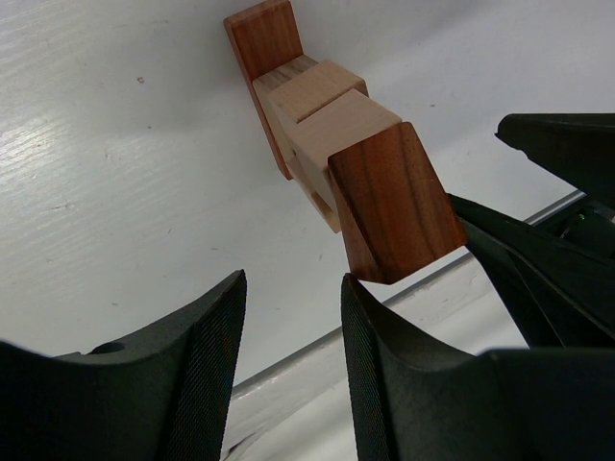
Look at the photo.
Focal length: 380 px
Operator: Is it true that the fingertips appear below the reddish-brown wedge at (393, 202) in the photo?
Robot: Yes.
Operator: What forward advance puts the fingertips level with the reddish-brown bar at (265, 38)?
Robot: Along the gripper's pointing direction, the reddish-brown bar at (265, 38) lies ahead of the fingertips by 95 millimeters.
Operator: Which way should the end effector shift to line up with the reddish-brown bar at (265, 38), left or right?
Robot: Aligning the TCP with the reddish-brown bar at (265, 38) requires a shift to the left.
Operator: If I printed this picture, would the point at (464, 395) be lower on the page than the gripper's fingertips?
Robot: Yes.
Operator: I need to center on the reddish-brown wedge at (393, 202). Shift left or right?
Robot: The side of the gripper that the reddish-brown wedge at (393, 202) is on is the right.
